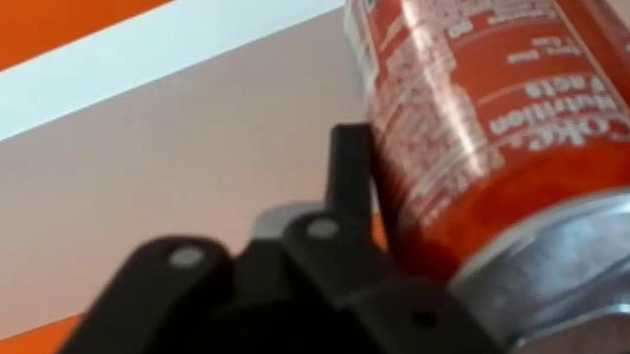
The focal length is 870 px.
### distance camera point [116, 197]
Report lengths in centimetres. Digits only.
35.2

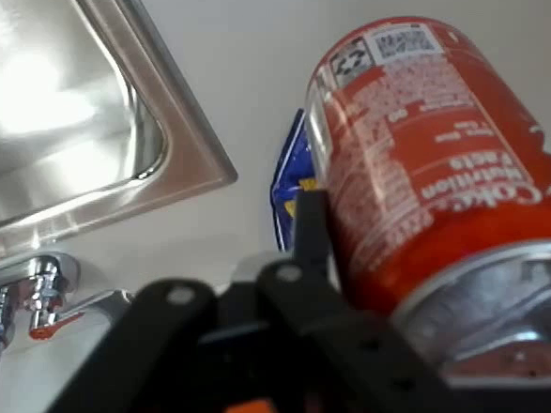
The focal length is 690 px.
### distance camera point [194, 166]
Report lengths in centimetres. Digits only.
56.0

